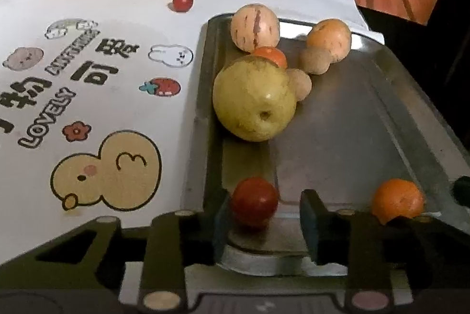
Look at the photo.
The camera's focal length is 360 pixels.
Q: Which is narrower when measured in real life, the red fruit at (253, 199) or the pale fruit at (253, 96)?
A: red fruit
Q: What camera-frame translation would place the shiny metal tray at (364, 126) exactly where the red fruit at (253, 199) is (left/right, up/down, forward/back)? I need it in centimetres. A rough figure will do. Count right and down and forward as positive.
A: -9, 3, -11
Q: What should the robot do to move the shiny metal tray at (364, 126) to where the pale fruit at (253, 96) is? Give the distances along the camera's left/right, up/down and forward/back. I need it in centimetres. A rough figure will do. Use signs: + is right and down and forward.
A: -9, -2, -7
